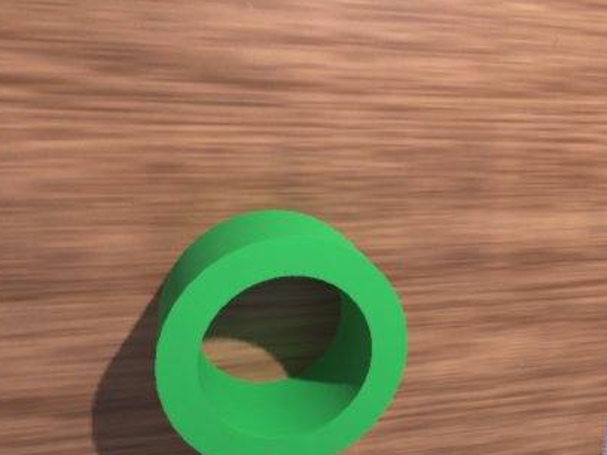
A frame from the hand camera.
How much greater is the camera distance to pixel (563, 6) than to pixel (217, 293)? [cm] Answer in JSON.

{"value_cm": 5.2}

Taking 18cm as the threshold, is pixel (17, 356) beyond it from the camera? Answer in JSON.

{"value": true}

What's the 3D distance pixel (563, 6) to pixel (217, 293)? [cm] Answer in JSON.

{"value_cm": 22.2}

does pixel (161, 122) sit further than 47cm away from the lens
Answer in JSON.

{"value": false}

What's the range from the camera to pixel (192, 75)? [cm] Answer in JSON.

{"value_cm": 25.0}

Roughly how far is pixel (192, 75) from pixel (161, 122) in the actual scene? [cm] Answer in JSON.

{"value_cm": 2.5}

